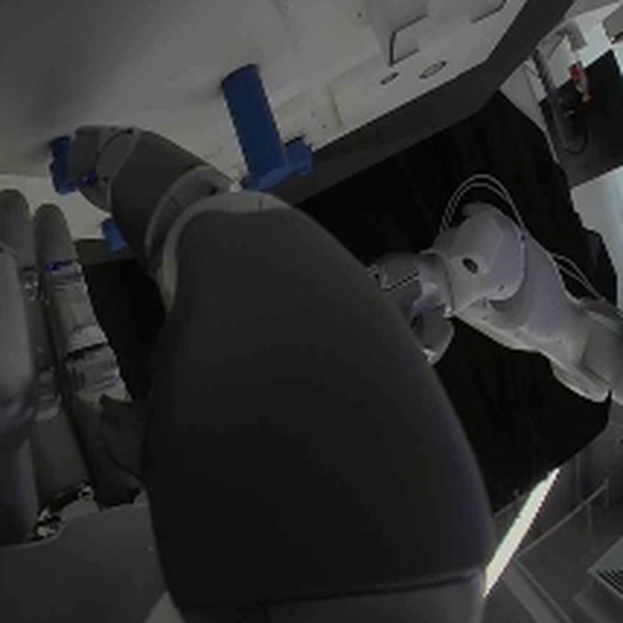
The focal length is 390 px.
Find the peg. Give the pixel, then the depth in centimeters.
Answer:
(248,123), 13.9 centimeters

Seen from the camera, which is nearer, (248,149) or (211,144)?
(248,149)

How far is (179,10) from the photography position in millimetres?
89

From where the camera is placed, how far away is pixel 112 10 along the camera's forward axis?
0.073 metres

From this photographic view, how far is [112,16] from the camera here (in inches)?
2.96

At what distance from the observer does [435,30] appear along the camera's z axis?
0.175 m

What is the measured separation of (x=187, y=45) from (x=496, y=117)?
1684mm

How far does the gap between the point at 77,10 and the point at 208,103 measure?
8.6 cm

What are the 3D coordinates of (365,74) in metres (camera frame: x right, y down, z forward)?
(0.039, -0.115, 0.231)

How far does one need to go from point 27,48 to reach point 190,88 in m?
0.070

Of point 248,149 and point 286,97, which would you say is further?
point 286,97

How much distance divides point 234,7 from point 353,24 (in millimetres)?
96

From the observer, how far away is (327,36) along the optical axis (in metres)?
0.175

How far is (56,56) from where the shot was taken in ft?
0.245

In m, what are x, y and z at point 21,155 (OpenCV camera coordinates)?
(-0.096, -0.043, 0.103)

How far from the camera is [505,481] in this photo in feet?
4.914

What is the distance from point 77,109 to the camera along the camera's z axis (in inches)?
3.94
